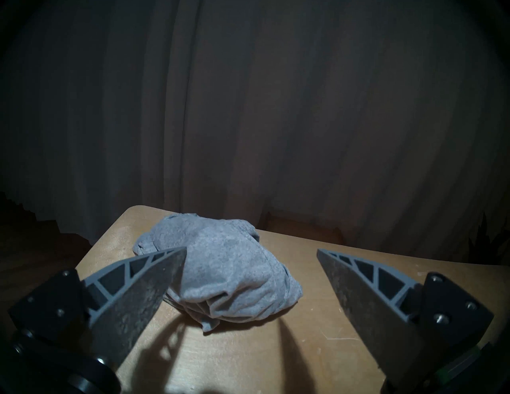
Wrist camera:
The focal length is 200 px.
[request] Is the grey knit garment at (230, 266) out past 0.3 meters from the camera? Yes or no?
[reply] No.
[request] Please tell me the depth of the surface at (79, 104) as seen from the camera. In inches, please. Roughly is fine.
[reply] Around 26 inches.
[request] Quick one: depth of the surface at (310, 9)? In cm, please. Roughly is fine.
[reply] Around 52 centimeters.
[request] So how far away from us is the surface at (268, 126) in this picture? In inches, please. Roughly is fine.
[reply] Around 29 inches.
